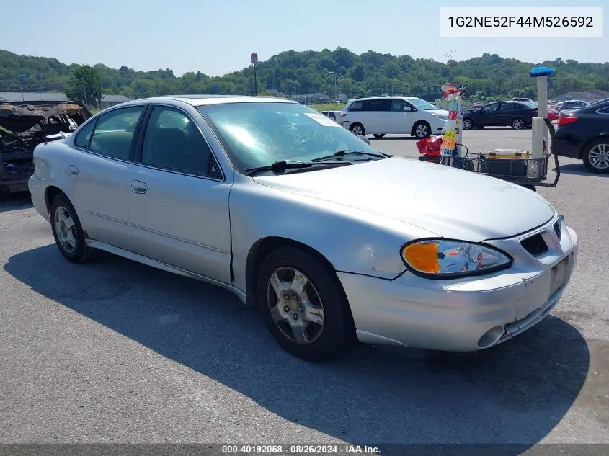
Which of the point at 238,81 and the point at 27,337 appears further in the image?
the point at 238,81

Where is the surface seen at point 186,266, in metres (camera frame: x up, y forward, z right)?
(-0.28, 4.12, -0.87)

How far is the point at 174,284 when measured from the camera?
16.1 feet

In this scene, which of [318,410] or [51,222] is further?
[51,222]

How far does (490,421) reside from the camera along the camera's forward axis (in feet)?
9.18

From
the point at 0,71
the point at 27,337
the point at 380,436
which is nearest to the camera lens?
the point at 380,436

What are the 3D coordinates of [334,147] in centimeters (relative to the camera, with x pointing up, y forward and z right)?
(63, 437, 23)

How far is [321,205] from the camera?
3256 millimetres

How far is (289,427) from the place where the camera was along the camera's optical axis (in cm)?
281

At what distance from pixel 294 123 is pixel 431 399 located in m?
2.38

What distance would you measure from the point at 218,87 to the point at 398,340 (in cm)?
2760

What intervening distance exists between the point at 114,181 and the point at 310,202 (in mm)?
2071

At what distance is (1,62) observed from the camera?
67.1 meters

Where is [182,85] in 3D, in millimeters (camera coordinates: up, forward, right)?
(9696, 37969, -8276)

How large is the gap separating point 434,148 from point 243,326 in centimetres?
604

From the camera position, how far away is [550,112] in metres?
14.7

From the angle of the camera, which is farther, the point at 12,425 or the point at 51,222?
the point at 51,222

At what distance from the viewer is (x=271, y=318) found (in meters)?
3.58

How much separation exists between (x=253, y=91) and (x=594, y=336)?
125 feet

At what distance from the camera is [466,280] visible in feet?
9.37

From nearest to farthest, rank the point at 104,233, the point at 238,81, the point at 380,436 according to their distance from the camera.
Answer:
the point at 380,436
the point at 104,233
the point at 238,81

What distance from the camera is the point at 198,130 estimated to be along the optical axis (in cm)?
407

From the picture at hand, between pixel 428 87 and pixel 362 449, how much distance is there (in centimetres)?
4039
